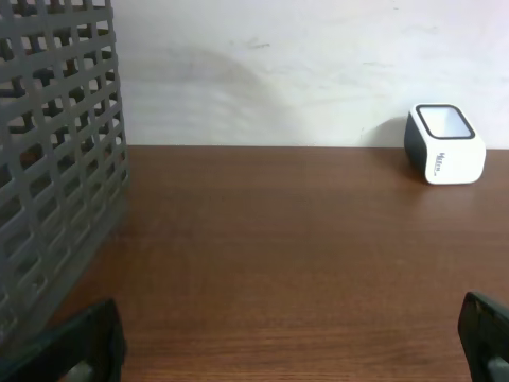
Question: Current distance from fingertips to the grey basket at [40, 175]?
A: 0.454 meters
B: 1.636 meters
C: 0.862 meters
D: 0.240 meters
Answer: D: 0.240 meters

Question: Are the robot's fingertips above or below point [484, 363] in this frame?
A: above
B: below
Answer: A: above

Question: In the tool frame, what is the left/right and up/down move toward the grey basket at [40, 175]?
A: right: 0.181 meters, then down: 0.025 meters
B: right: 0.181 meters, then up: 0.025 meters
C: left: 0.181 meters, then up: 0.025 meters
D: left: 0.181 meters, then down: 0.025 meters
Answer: D: left: 0.181 meters, then down: 0.025 meters

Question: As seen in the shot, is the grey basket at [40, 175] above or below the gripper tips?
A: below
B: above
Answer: B: above

